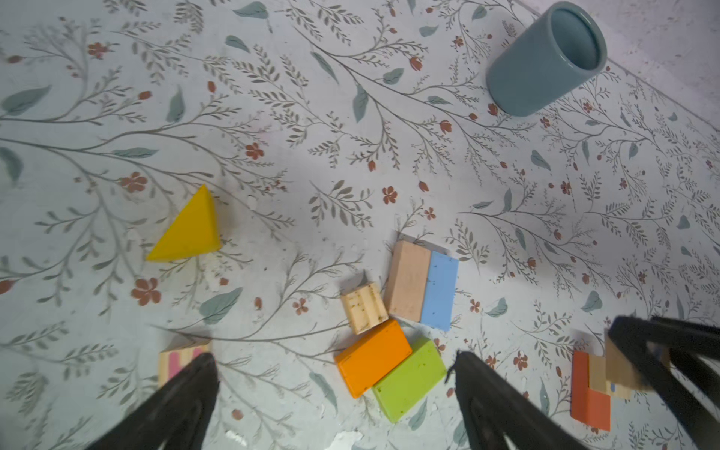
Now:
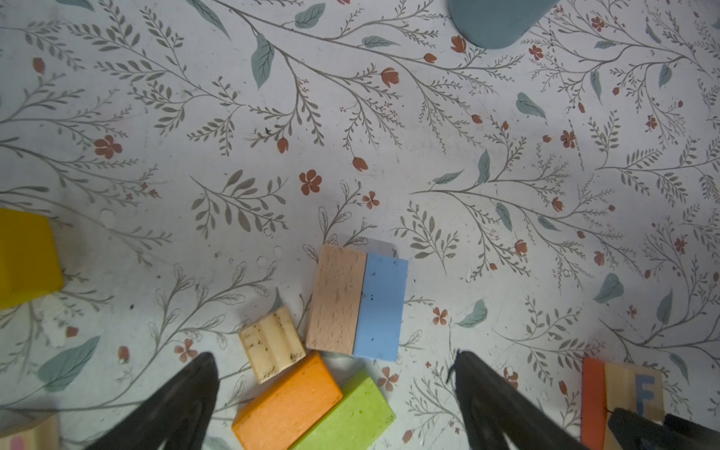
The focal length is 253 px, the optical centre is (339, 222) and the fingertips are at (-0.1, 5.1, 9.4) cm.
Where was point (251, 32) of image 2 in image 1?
[353, 82]
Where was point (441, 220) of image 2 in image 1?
[477, 235]
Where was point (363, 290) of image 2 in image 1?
[428, 277]
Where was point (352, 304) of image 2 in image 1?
[420, 286]
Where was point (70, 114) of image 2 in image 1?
[230, 124]
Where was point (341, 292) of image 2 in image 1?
[413, 276]
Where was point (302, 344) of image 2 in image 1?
[386, 309]
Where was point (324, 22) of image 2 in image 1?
[402, 82]
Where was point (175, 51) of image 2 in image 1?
[302, 89]
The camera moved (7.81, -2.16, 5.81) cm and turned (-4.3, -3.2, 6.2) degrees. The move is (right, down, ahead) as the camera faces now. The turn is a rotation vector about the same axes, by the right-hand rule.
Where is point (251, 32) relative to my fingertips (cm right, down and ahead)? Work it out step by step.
In image 1: (353, 82)
Lens distortion: small
With the camera's turn undone = (353, 82) rotated by (4.3, 3.2, -6.2) degrees = (351, 54)
Disparity in x = 351 - 251 = 100 px
Pixels from centre = 351 - 339 = 12 px
Depth = (focal length × move right - pixels from centre × move ahead) / disparity = (253 × 7.81 - 12 × 5.81) / 100 = (1975.93 - 69.72) / 100 = 1906.21 / 100 = 19.1 cm
Right of the camera ≈ -6.6 cm
Down from the camera ≈ -13.5 cm
Offset = (right, down, depth) - fingertips = (-6.6, -13.5, 19.1) - (-0.1, 5.1, 9.4) = (-6.5, -18.6, 9.7) cm
If I closed now, would that point be between the fingertips? no
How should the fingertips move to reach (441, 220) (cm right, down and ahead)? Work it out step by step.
In image 1: (477, 235)
Lens distortion: small
With the camera's turn undone = (477, 235) rotated by (4.3, 3.2, -6.2) degrees = (496, 200)
Disparity in x = 496 - 441 = 55 px
Pixels from centre = 496 - 339 = 157 px
Depth = (focal length × move right - pixels from centre × move ahead) / disparity = (253 × 7.81 - 157 × 5.81) / 55 = (1975.93 - 912.17) / 55 = 1063.76 / 55 = 19.3 cm
Right of the camera = (x - centre x) × depth / focal length = (441 - 339) × 19.3 / 253 = 7.8 cm
Down from the camera = (y - centre y) × depth / focal length = (220 - 222) × 19.3 / 253 = -0.2 cm
Offset = (right, down, depth) - fingertips = (7.8, -0.2, 19.3) - (-0.1, 5.1, 9.4) = (7.9, -5.3, 9.9) cm
If I closed now, would that point be between the fingertips? no
